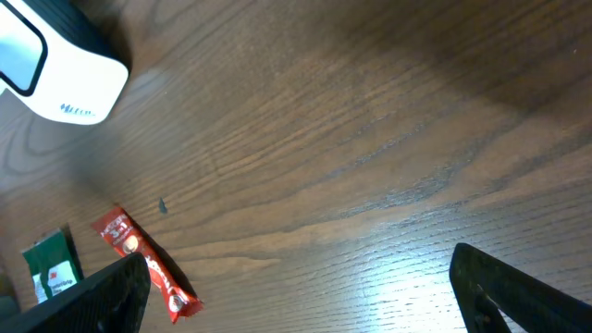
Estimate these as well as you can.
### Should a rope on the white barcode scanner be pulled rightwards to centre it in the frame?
yes

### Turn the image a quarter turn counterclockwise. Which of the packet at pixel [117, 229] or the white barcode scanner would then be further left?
the white barcode scanner

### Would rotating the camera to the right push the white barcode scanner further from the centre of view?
yes

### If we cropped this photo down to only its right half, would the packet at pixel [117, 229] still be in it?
no

